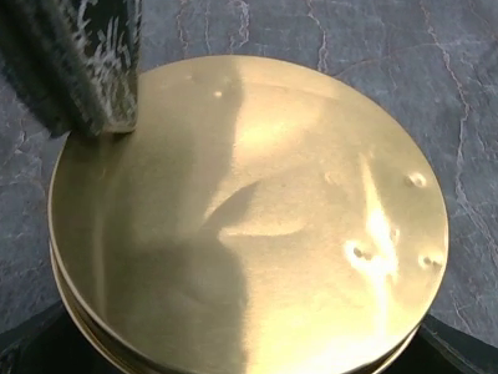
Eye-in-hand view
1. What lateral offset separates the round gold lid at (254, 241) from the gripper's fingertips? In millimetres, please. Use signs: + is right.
5
